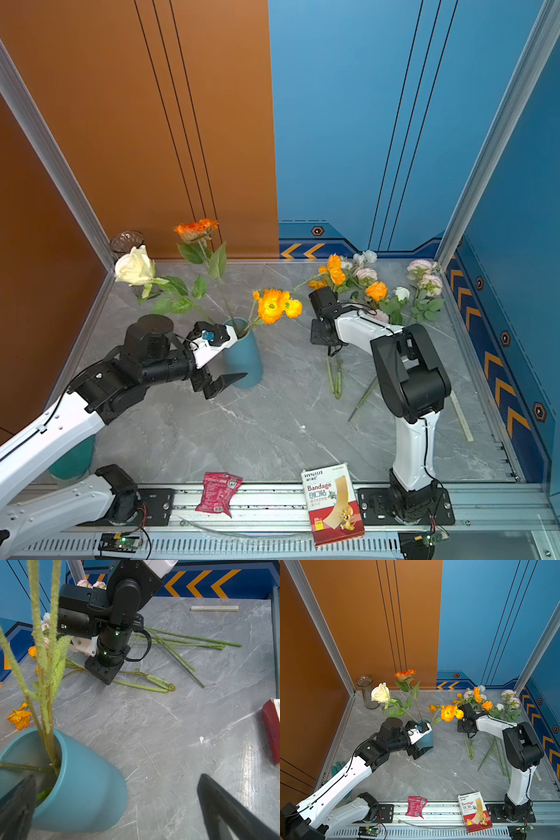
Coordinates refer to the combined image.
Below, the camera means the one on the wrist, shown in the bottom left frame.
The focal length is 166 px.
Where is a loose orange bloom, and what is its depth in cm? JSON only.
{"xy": [20, 717], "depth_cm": 40.5}
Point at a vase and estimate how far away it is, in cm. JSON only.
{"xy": [82, 787], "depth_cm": 14.9}
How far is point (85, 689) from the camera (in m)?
0.450
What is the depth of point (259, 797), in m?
0.262
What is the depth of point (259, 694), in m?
0.349
